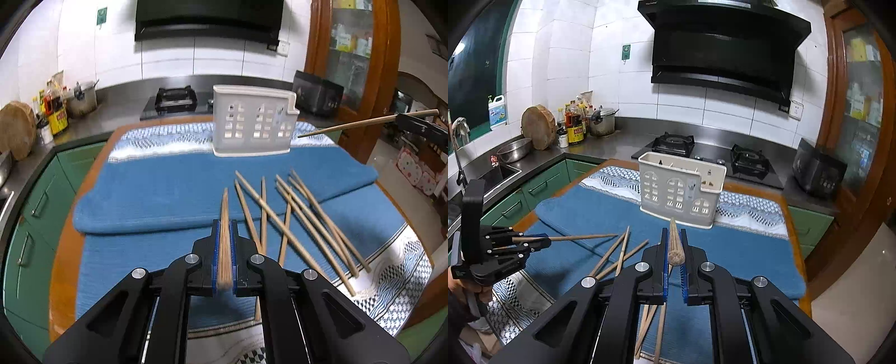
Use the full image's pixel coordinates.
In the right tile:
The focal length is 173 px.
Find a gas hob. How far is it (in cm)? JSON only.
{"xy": [675, 143], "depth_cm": 91.5}
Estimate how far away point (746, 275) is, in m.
0.291
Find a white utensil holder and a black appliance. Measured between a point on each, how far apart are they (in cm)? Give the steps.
White utensil holder: pixel (680, 193), depth ≈ 38.0 cm
Black appliance: pixel (817, 174), depth ≈ 58.6 cm
Offset across the image ≈ 67.0 cm
Depth offset = 58.6 - 38.0 = 20.6 cm
Total distance = √(offset across the image² + depth offset²) = √(67.0² + 20.6²) = 70.1 cm
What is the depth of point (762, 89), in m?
0.806
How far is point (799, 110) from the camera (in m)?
0.813
